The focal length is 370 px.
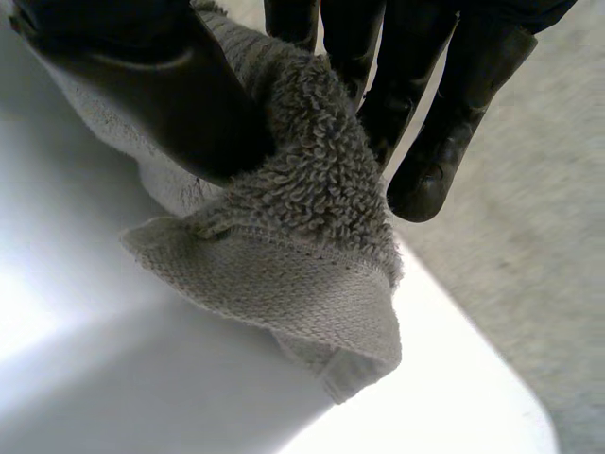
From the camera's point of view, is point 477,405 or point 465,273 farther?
point 465,273

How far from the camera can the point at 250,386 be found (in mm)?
288

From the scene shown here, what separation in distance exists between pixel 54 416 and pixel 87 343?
1.68 inches

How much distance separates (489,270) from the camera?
0.639 m

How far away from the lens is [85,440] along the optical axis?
0.710 feet

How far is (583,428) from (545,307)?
0.673 feet

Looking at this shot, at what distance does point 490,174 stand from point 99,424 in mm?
625

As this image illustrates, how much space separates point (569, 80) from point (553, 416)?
0.543 meters

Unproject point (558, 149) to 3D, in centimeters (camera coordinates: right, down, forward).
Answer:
(39.9, -11.4, 56.8)

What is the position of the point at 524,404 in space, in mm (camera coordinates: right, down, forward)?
(353, 283, 579)

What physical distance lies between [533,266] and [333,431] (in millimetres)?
474

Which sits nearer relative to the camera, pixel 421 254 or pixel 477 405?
pixel 477 405

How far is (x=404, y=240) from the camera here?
70.2 centimetres

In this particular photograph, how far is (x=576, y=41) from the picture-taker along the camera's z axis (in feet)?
1.773

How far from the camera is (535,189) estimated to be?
1.935ft

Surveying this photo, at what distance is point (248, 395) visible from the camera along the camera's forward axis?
282 mm

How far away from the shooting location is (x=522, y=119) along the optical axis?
58.5cm

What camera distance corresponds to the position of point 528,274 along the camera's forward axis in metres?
0.610

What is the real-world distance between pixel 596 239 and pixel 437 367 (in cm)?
33.2

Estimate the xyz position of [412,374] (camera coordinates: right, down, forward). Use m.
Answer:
(0.130, 0.172, 0.424)
